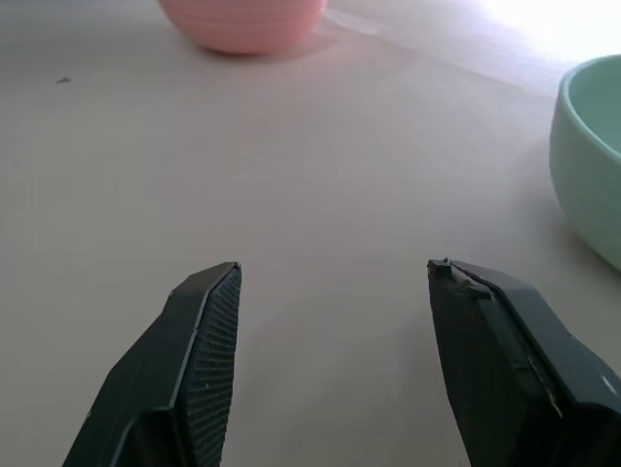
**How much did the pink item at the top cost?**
I can't tell its price from a photo.

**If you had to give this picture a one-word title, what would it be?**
Poised

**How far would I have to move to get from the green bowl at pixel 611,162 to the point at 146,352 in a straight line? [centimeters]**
About 14.3 cm apart.

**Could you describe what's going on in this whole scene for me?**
Two dark gripper fingers, with ridges visible on the left one, reach in from the bottom over a pale surface, with nothing held between them. A pink rounded bowl is cut off by the top edge, and a mint green one is cut off by the right edge. Bright light washes out the upper right corner.

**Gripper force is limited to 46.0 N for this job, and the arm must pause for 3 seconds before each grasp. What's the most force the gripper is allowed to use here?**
The gripper force is limited to 46.0 N.

